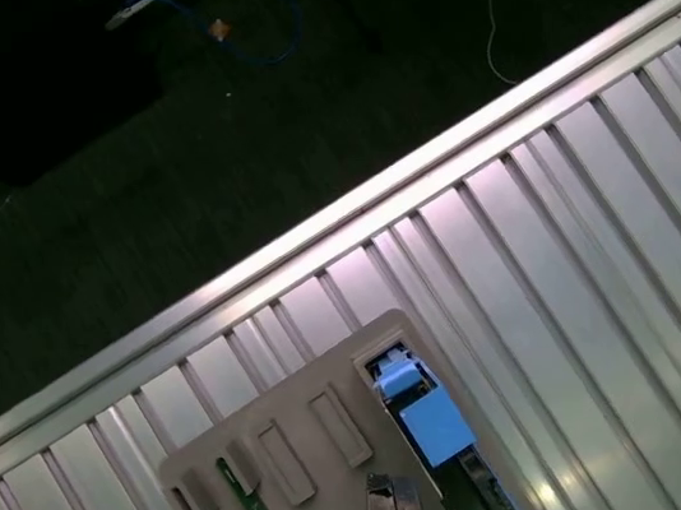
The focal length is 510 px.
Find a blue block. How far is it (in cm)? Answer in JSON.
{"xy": [432, 420], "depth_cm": 20.2}
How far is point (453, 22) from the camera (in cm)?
118.6
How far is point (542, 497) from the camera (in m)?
0.355
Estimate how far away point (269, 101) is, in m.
1.184
